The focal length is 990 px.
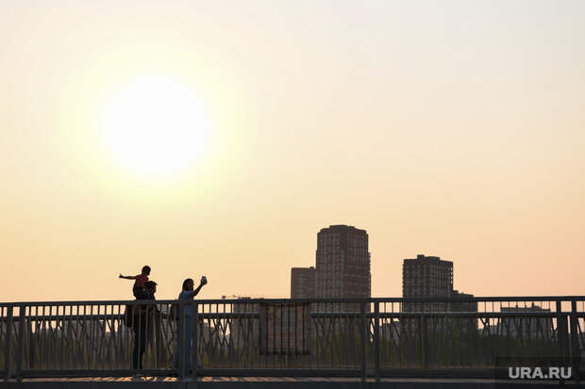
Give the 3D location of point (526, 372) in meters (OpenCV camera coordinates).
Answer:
(3.98, 3.03, 16.83)

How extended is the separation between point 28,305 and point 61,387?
167 centimetres

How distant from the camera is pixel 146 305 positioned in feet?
58.3

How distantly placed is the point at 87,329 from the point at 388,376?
546 centimetres

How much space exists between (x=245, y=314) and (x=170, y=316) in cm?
135

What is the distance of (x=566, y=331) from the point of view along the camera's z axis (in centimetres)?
1658

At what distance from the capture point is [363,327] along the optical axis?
1695 cm

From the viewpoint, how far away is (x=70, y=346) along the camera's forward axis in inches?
707

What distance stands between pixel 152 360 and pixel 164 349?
29 centimetres

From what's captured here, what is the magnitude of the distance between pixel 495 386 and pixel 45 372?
8.00m

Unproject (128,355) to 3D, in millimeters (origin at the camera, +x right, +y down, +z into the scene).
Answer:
(-2958, 2916, 17922)

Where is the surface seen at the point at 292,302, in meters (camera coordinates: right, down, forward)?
(-0.01, 1.90, 17.39)

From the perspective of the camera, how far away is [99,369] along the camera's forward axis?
703 inches

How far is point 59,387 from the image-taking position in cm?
1725

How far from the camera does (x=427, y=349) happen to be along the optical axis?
1741 centimetres

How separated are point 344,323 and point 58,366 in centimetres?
524

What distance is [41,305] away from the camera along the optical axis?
17.7m

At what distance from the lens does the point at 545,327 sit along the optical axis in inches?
666
